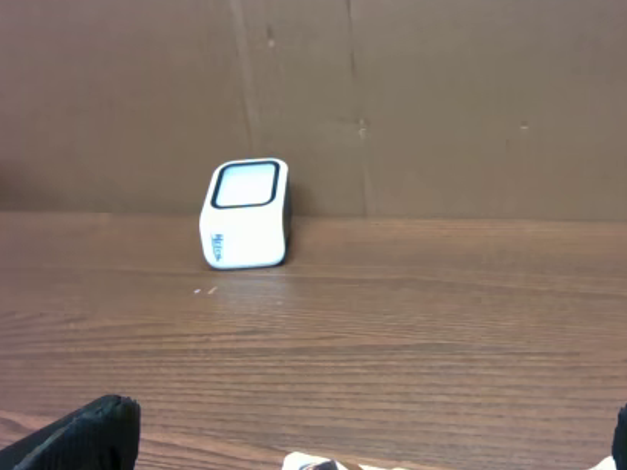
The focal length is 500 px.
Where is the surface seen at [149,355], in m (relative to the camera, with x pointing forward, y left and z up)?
(0.439, 0.136, -0.102)

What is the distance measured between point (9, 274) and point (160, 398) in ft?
1.127

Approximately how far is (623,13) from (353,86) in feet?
0.957

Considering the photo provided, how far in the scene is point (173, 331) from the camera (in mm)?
466

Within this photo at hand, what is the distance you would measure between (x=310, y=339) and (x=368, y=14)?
1.171 ft

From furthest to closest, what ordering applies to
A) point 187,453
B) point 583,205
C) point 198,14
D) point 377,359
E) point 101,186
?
point 101,186 → point 198,14 → point 583,205 → point 377,359 → point 187,453

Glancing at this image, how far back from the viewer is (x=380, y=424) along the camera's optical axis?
12.90 inches

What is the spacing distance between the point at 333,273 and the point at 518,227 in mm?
232

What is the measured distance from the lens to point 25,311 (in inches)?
21.12

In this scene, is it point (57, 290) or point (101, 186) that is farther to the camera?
point (101, 186)

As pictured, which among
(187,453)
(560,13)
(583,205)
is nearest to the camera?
(187,453)

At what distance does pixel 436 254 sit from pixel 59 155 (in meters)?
0.583

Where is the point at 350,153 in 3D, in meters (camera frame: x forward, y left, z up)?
(0.622, -0.048, 0.101)

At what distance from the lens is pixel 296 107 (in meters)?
0.622

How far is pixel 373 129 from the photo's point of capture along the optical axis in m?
0.599

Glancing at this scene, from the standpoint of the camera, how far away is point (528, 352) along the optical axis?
14.47 inches

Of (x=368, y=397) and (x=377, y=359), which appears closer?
(x=368, y=397)

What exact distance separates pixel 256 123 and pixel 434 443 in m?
0.463

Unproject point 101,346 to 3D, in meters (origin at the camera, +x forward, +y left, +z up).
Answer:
(0.462, 0.183, -0.099)

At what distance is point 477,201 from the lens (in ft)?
1.937

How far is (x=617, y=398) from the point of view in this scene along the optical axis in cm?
31.2

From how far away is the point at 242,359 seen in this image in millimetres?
416

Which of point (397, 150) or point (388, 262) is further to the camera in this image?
point (397, 150)
